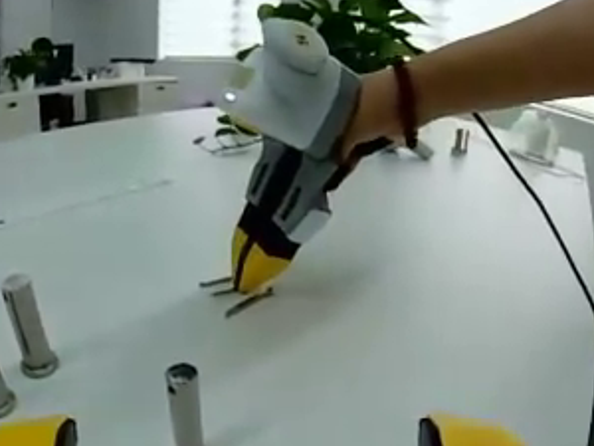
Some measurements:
For this image, determine the depth of the spot at (214, 322). In centimeters, please. Answer in a sentence.

Looking through the camera, the spot at (214, 322) is about 29.3 cm away.

How much deeper does the spot at (98, 22) sit in the image than the spot at (495, 246) (centimeters)? Answer in a sentence.

Depth-wise, the spot at (98, 22) exceeds the spot at (495, 246) by 435.3 cm.

Work out how far the spot at (581, 409) is from the camera's viewpoint. In centimeters, please. Answer in a sentence.

The camera is separated from the spot at (581, 409) by 22.2 cm.

Which of the spot at (248, 88) and the spot at (315, 171) is the camera farther from? Answer in a sentence.

Comparing the spot at (248, 88) with the spot at (315, 171), the object at greater depth is the spot at (315, 171).

